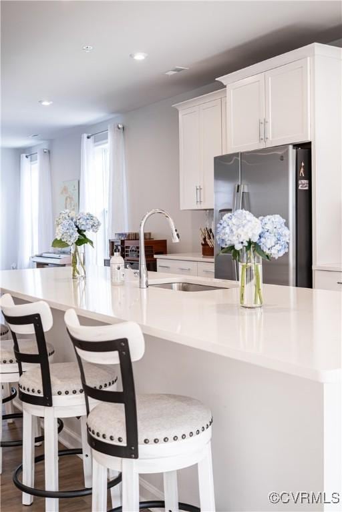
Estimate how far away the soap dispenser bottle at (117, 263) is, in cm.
293.9
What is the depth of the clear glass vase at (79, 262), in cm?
336.3
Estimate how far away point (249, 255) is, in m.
1.997
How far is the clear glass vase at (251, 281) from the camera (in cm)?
204.9
